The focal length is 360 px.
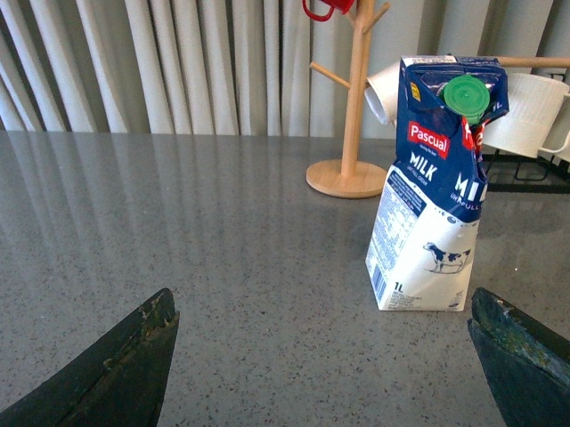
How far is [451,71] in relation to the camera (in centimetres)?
24.1

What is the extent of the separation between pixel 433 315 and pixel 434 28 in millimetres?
589

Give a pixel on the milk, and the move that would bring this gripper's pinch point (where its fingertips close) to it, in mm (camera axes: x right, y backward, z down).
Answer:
(432, 190), offset (96, -152, -42)

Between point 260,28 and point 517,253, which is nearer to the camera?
point 517,253

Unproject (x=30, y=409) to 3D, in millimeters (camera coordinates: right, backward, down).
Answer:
(-43, -59, 32)

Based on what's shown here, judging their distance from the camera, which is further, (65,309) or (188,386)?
(65,309)

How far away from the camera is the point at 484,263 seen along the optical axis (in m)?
0.374

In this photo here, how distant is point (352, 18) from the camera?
0.438m

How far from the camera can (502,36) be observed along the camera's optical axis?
0.657 m

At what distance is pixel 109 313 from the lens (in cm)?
29.8

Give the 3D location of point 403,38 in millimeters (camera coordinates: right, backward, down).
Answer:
(216, -646, -331)

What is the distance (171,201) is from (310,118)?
1.247ft

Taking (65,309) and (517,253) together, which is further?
(517,253)

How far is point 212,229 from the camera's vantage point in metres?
0.424

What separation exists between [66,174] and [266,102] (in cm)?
39.4

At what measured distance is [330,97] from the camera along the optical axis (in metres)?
0.714

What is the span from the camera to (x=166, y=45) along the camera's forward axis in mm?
665

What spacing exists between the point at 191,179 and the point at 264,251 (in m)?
0.235
